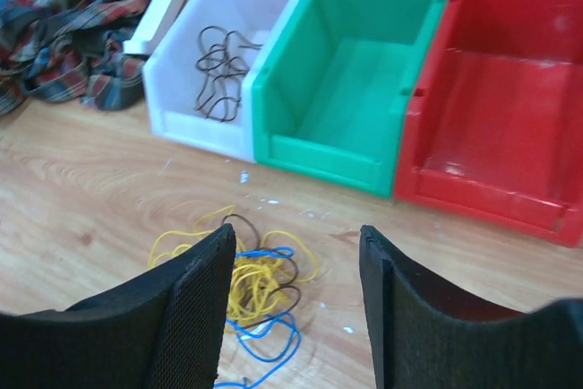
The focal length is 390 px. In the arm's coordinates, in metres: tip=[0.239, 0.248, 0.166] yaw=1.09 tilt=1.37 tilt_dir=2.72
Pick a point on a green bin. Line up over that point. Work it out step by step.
Green bin: at (334, 82)
Spot straight below the gripper: (361, 311)
Error right in the image ≈ -0.014 m
Error up in the image ≈ 0.215 m
Image right, in the arm's axes = (cos(yaw), sin(yaw)) = (cos(1.09), sin(1.09)) = (0.462, 0.887)
Image up, in the arm's axes = (-sin(yaw), cos(yaw)) = (-0.887, 0.462)
Move = error right × image right + error up × image up = -0.014 × (0.462, 0.887) + 0.215 × (-0.887, 0.462) = (-0.197, 0.087) m
Goal = tip + move = (0.239, 0.248) + (-0.197, 0.087) = (0.042, 0.335) m
Distance to move = √((-0.197)² + 0.087²) = 0.215 m
Lined up to begin with (within 0.02 m)? 0.215 ≥ 0.02, so no
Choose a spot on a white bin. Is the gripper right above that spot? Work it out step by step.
White bin: at (242, 2)
Spot straight below the gripper: (361, 311)
Error right in the image ≈ -0.104 m
Error up in the image ≈ 0.316 m
Image right, in the arm's axes = (cos(yaw), sin(yaw)) = (cos(1.09), sin(1.09)) = (0.462, 0.887)
Image up, in the arm's axes = (-sin(yaw), cos(yaw)) = (-0.887, 0.462)
Move = error right × image right + error up × image up = -0.104 × (0.462, 0.887) + 0.316 × (-0.887, 0.462) = (-0.328, 0.054) m
Goal = tip + move = (0.239, 0.248) + (-0.328, 0.054) = (-0.089, 0.302) m
Distance to move = √((-0.328)² + 0.054²) = 0.332 m
Lined up (within 0.02 m)? 0.332 ≥ 0.02, so no
